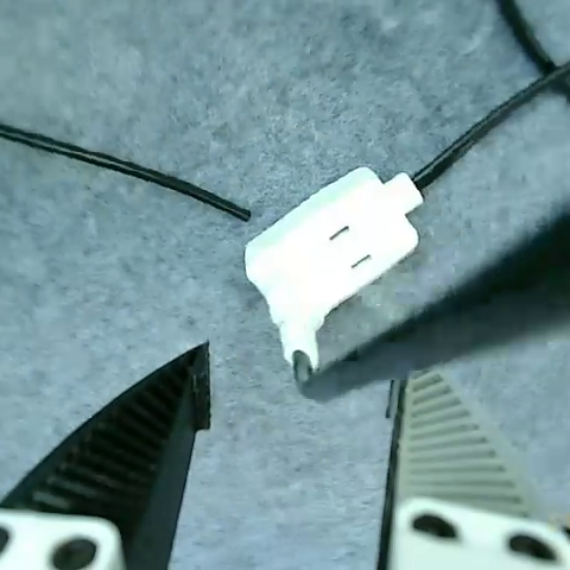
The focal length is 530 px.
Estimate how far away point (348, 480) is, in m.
0.24
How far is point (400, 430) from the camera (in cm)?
9.8
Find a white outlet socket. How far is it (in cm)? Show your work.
Pixel: (331, 253)
Endpoints: (282, 217), (366, 285)
Apparent size = √((366 - 282)² + (285 - 217)²) = 108 px
Real size ≈ 3.4 cm
Depth = focal length × real size / apparent size = 530 × 3.4 / 108 = 16.7 cm
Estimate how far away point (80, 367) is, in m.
0.21
